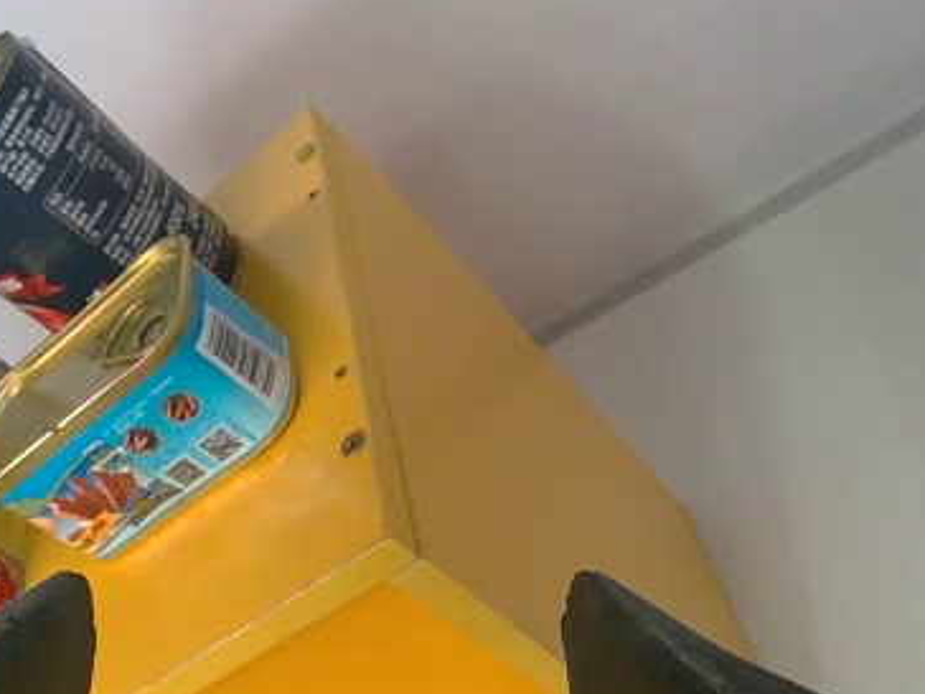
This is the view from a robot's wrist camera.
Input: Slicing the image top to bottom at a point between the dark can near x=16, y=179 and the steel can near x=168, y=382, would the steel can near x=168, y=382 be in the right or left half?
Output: Right.
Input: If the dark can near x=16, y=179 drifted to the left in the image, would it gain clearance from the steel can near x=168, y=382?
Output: Yes.
